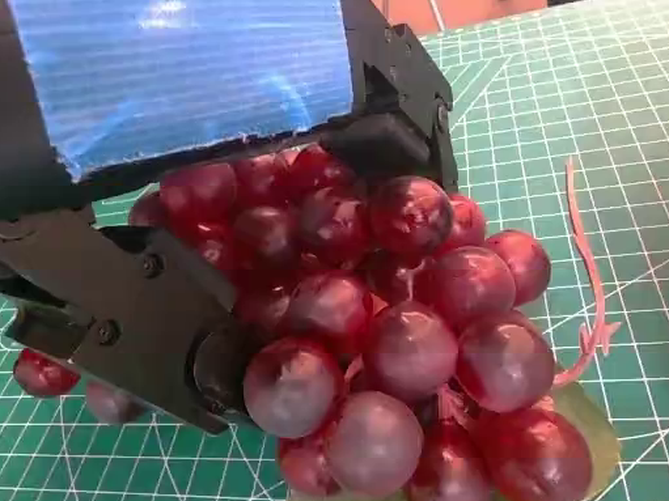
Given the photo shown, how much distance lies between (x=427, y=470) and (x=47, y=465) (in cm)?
13.2

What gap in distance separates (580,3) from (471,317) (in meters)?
0.236

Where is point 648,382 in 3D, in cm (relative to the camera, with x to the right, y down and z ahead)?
(8.0, 3.4, 12.8)

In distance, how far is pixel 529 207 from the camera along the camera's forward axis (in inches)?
7.13

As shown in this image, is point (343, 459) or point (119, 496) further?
point (119, 496)

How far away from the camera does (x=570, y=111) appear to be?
0.209 metres

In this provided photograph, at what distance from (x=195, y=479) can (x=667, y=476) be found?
121mm

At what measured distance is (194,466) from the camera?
0.153m

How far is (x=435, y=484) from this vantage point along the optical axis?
0.327 ft

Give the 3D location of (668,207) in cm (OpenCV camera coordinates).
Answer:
(11.0, -1.4, 16.3)

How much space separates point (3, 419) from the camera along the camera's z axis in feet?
0.622

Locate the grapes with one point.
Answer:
(388, 318)

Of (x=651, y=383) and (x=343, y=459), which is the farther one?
(x=651, y=383)

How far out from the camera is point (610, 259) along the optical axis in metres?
0.156

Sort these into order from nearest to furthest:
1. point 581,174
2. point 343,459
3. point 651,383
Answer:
point 343,459
point 651,383
point 581,174

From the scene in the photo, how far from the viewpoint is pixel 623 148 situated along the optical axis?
0.186m

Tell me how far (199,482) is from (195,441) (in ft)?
0.044

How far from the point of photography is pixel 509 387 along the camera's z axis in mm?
98
